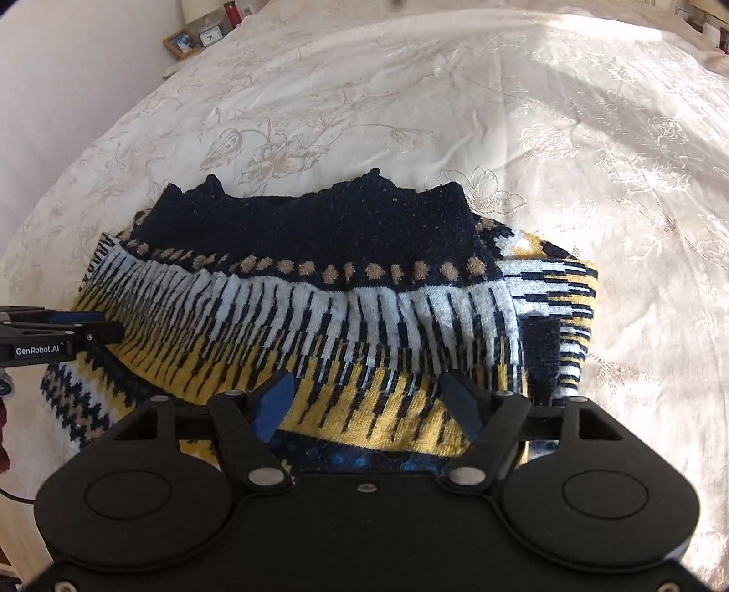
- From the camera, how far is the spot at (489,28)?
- 0.417 m
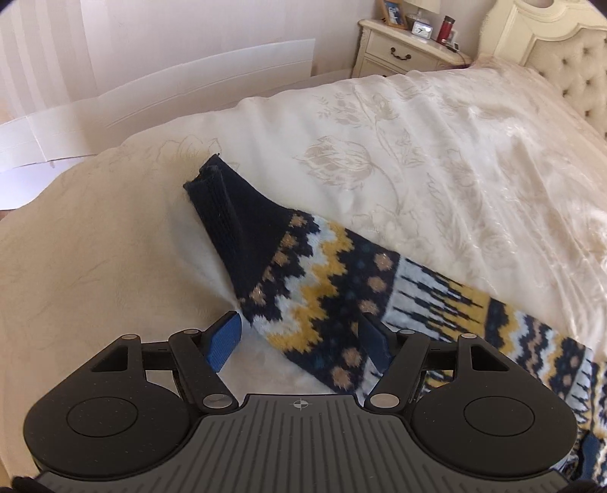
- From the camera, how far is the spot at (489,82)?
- 0.596 m
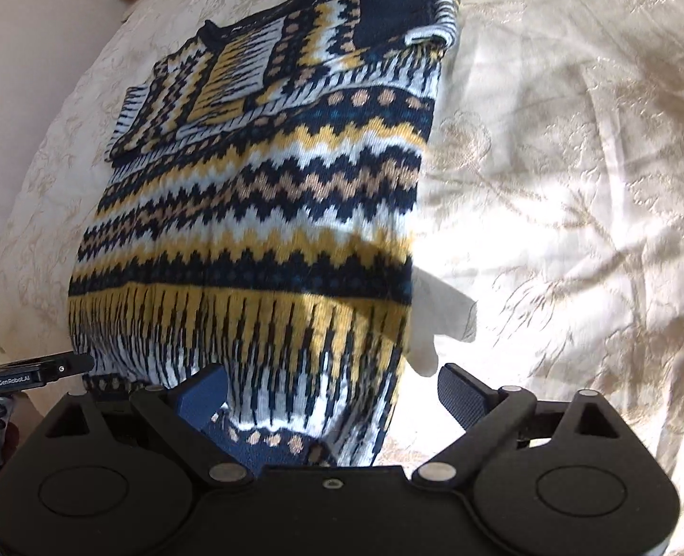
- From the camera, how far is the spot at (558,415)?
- 0.074 m
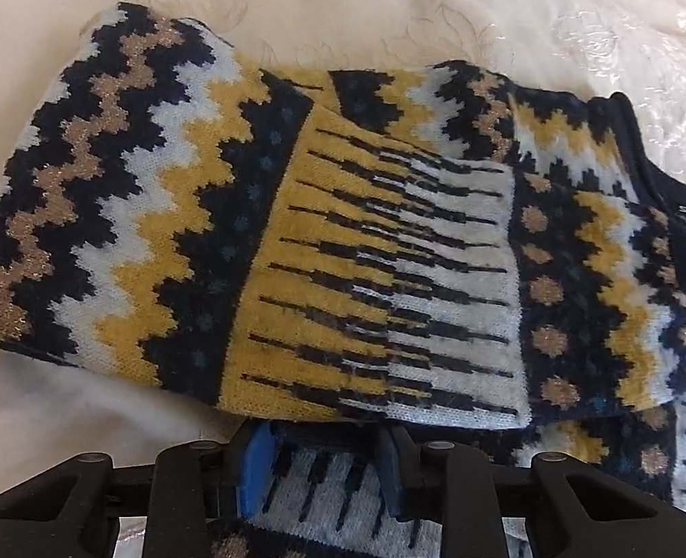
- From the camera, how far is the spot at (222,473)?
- 0.092 m
